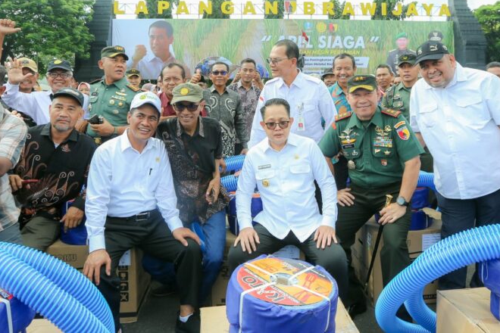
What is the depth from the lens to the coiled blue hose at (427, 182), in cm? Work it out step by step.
Opposite edges: (417, 185), (435, 189)
True span across the view ≈ 18.6 cm
Span in the image = √((435 − 417)² + (189 − 185)²) = 18 px
Focal length ≈ 370 px
Depth = focal length × true span ÷ span in the image = 370 × 18.6 ÷ 18 = 382.3 cm
